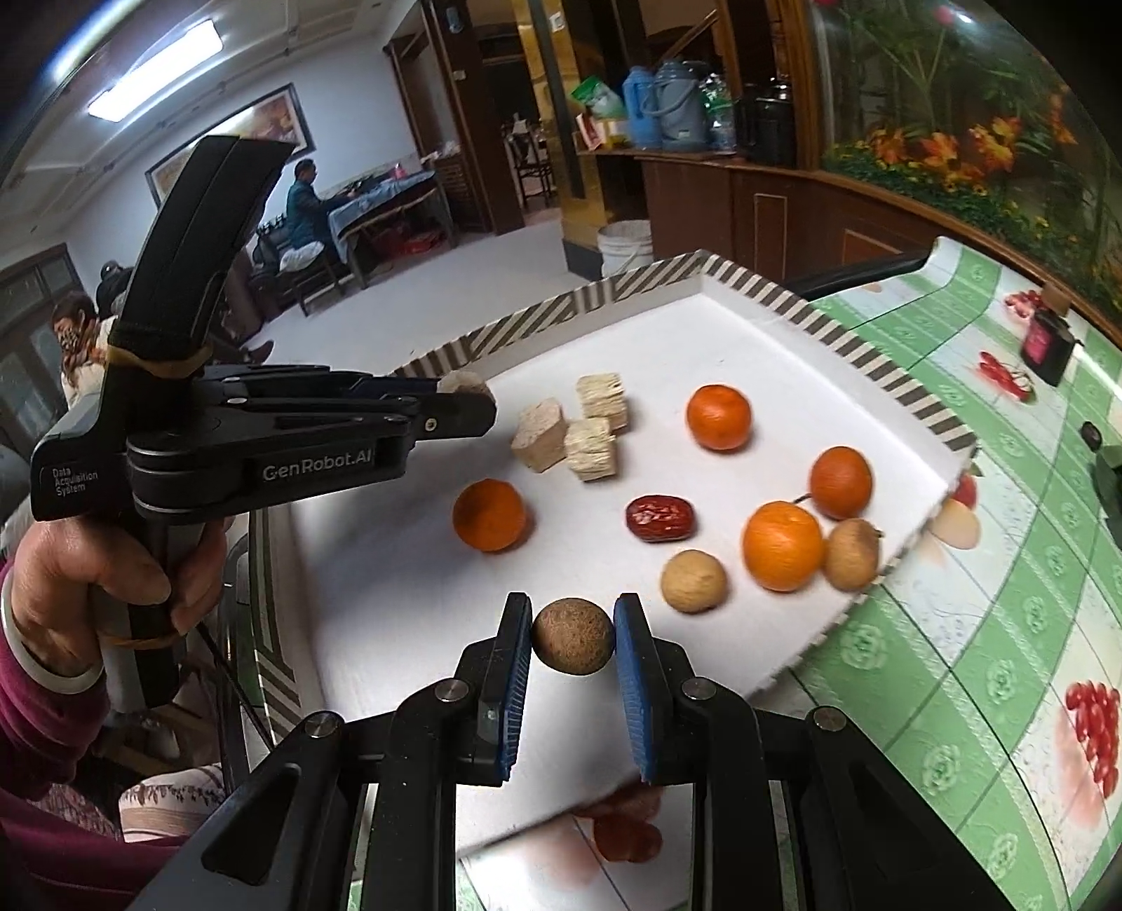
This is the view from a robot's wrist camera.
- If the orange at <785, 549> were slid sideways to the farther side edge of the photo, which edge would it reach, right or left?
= left
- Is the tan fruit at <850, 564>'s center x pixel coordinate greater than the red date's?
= yes
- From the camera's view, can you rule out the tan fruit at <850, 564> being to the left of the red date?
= yes
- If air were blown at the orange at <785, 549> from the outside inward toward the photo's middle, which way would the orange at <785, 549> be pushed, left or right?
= left
